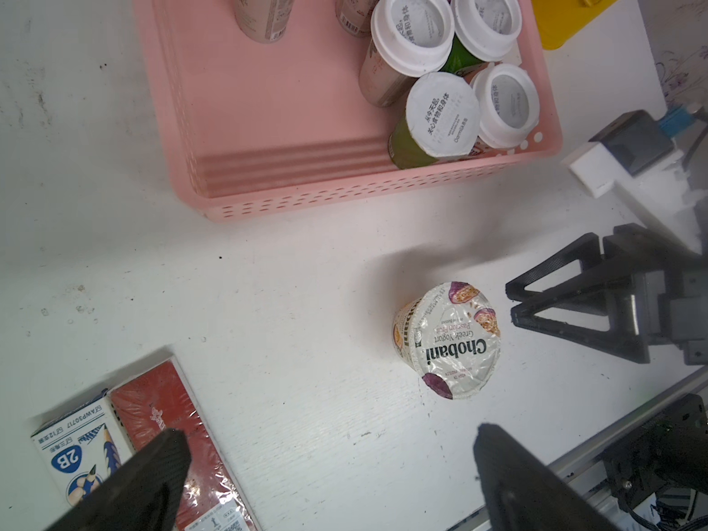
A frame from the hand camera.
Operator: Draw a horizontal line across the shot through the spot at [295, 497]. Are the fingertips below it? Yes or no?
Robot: No
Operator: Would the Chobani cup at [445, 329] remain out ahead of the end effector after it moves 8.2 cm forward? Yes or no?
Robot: Yes
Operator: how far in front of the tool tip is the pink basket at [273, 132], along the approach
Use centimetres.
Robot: 24.9
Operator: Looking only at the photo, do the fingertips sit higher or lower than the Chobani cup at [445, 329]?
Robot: Lower
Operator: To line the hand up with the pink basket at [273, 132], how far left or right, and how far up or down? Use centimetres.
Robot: left by 5.7, up by 6.4
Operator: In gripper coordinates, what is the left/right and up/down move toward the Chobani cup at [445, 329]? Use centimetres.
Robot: right by 9.0, down by 6.4
